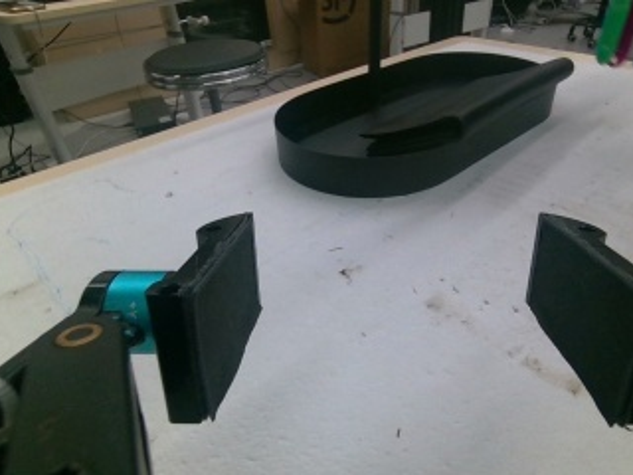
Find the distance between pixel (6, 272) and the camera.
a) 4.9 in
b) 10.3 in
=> b
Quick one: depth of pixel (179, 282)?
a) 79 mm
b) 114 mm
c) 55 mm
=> a
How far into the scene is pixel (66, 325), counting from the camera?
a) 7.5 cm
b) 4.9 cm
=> a
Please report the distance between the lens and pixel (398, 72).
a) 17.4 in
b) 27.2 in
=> a
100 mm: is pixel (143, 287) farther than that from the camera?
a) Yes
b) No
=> b
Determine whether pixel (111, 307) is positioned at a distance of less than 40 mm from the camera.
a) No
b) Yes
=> a
